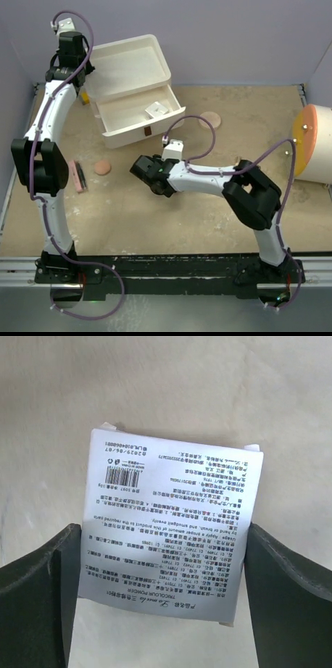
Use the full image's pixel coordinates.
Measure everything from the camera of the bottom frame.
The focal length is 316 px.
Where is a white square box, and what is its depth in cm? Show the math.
Location: (174, 516)
Endpoints: (153, 614), (177, 441)
Apparent size = √((177 - 153)² + (614 - 441)²) = 175 px
Physical size ≈ 7.7 cm
Depth = focal length × physical size / apparent size = 316 × 7.7 / 175 = 13.9 cm
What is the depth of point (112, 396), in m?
0.16
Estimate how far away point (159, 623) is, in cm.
17.6
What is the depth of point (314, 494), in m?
0.17
